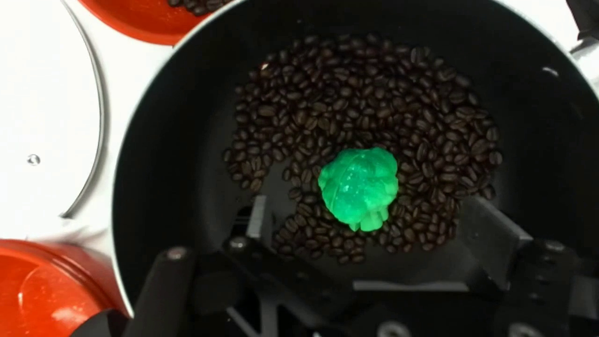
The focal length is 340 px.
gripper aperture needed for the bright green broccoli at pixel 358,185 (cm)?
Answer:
Approx. 4.9 centimeters
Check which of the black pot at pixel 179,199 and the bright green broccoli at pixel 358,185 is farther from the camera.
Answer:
The black pot
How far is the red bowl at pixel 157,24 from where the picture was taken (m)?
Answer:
Approx. 0.234 meters
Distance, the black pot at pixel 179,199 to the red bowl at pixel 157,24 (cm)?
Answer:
Approx. 12.2 centimeters
